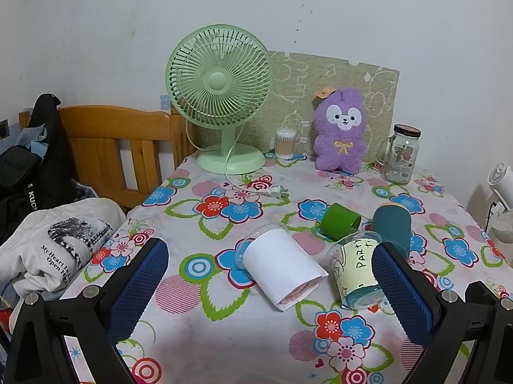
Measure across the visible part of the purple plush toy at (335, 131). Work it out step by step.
Physical span ≈ 13.5 cm
Opposite edges: (314, 131), (366, 131)
Span in pixels = 366 − 314 = 52 px
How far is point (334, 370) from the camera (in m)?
0.172
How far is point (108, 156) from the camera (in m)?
0.732
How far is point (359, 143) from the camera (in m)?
0.587
